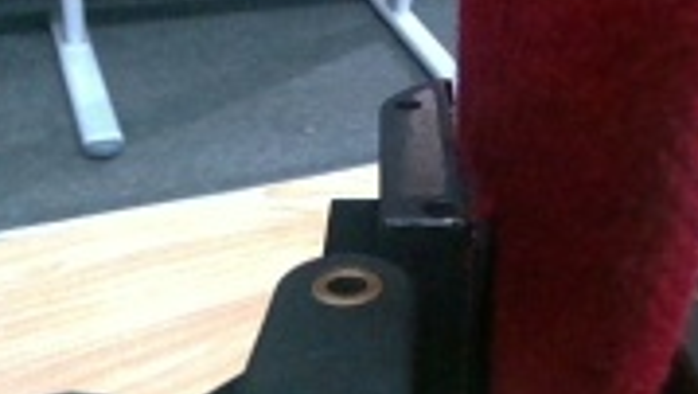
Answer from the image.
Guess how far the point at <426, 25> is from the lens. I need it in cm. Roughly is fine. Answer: approx. 205 centimeters
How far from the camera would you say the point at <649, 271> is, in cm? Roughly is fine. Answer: approx. 6 centimeters
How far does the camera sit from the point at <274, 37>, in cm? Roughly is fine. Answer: approx. 192 centimeters
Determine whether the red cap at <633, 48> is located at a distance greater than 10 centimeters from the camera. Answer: no
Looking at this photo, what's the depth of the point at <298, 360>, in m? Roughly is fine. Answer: approx. 0.07 meters
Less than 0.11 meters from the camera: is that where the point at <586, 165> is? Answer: yes
